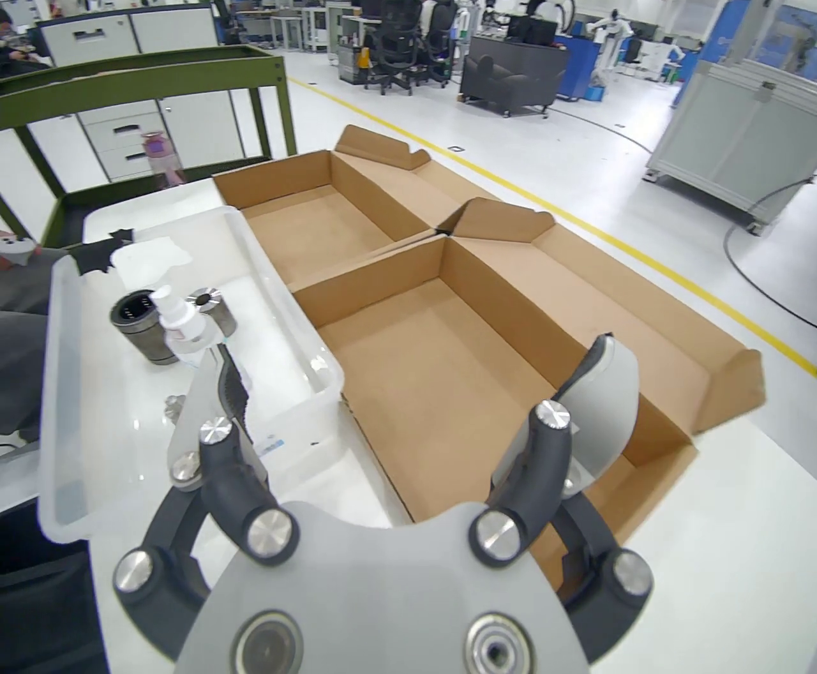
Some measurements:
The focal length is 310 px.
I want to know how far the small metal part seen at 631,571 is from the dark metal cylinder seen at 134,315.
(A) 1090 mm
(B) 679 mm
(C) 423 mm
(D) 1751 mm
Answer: (C)
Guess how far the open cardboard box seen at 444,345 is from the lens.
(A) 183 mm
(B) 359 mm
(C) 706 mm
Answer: (B)
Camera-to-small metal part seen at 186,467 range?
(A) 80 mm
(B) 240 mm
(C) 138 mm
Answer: (A)
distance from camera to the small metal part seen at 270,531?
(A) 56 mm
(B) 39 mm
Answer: (A)
